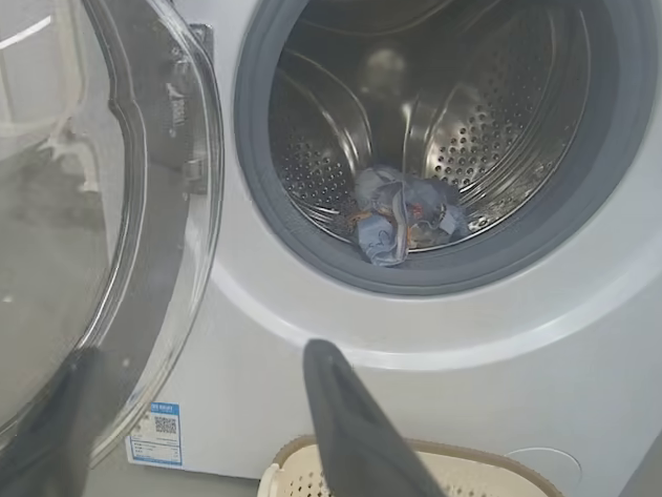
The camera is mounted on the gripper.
The point at 190,0 and the point at 220,487 differ in depth, and the closer of them is the point at 190,0.
From the viewpoint of this photo, the point at 319,121 is 742 millimeters away.
Between the point at 107,480 and the point at 650,251, the one closer to the camera is the point at 650,251.
The direct distance between the point at 220,487 and the point at 650,251 works out to 522 millimeters.
